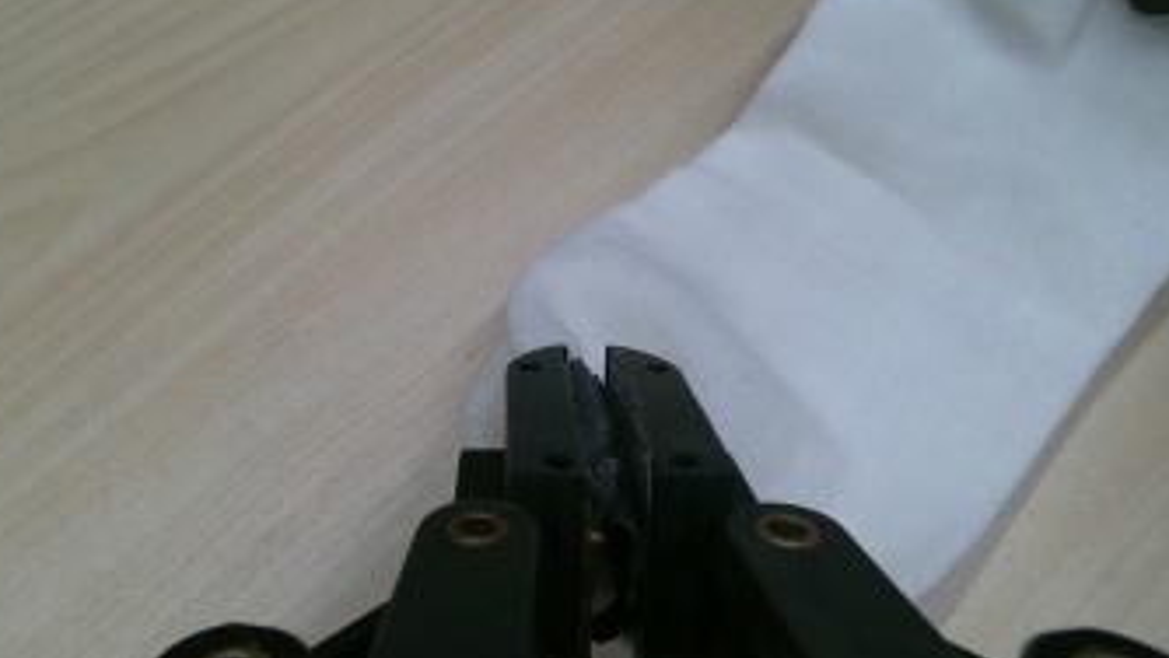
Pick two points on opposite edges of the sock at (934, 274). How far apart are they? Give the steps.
True size: about 8.5 cm
Opposite edges: (746, 109), (1074, 398)
Size in the image = sqrt((1074 - 746)^2 + (398 - 109)^2) = 437 px
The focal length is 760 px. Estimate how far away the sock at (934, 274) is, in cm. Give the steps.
Distance from the camera = focal length * true size / size in the image = 760 * 8.5 / 437 = 14.8 cm
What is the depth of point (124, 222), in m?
0.16
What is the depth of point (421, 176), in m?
0.16
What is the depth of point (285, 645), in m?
0.06
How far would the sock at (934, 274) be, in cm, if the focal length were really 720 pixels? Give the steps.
Distance from the camera = focal length * true size / size in the image = 720 * 8.5 / 437 = 14.0 cm
